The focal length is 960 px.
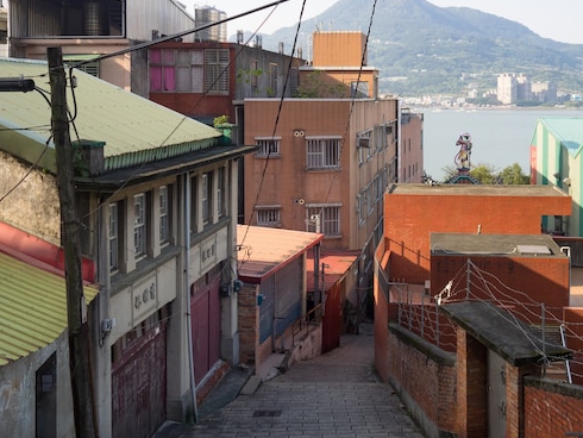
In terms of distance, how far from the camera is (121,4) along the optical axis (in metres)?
43.0

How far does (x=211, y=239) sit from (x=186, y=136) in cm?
287

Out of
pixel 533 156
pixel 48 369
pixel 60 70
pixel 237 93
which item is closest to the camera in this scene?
pixel 60 70

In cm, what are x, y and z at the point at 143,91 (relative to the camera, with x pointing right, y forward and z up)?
(-650, 4237, 561)

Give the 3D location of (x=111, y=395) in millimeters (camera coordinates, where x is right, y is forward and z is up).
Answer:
(-3092, 16518, -3031)

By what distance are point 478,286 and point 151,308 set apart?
30.4 ft

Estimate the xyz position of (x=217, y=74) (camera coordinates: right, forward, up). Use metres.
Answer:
(-3.27, 42.44, 6.36)

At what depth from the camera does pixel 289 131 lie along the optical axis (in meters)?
41.6

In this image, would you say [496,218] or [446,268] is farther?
[496,218]

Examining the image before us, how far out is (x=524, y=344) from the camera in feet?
46.9

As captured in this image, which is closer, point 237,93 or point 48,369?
point 48,369

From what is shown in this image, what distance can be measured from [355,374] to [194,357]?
6.98 metres

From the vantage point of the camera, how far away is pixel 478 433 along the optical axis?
16.3m

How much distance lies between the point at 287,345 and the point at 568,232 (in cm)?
1938

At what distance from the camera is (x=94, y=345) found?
51.2 feet

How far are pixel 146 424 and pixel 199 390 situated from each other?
12.7 ft

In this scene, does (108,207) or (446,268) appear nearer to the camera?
(108,207)

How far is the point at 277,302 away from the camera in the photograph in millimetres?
31246

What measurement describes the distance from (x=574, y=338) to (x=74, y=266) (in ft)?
51.1

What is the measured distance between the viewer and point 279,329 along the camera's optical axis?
31378 millimetres

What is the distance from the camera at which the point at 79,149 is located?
15.2 meters

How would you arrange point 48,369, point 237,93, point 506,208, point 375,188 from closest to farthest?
point 48,369 → point 506,208 → point 237,93 → point 375,188

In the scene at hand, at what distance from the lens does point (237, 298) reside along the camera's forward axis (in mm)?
27105
